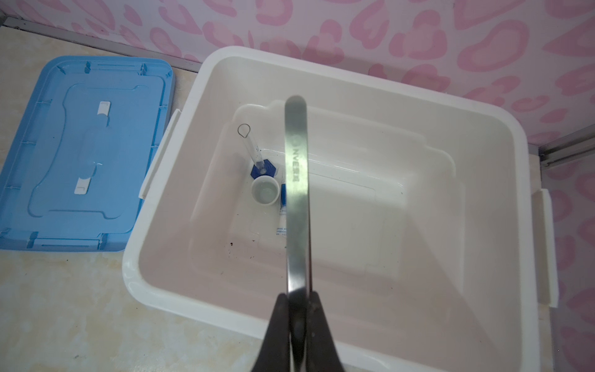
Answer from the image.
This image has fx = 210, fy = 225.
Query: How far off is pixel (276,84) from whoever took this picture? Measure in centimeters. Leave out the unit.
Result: 23.7
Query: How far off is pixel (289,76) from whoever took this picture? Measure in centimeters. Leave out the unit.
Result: 22.2
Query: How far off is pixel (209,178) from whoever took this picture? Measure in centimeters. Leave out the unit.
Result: 23.9
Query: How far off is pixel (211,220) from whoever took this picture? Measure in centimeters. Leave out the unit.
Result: 26.7
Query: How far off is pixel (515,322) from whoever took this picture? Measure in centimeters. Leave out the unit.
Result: 16.4
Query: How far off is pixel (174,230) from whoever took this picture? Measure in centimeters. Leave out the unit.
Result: 19.9
